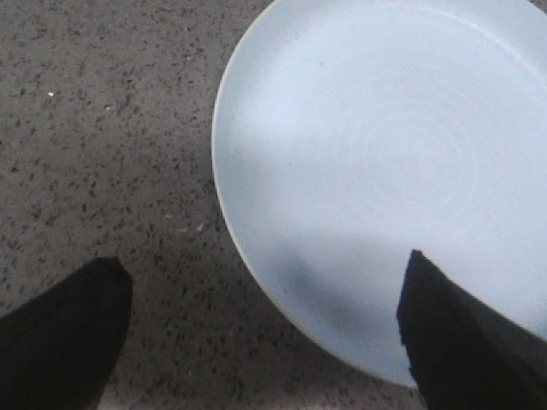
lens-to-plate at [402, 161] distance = 21.5 centimeters
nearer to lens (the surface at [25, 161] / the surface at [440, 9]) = The surface at [25, 161]
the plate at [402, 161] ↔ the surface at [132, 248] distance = 12.4 centimeters
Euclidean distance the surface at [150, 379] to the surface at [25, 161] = 10.1 centimeters
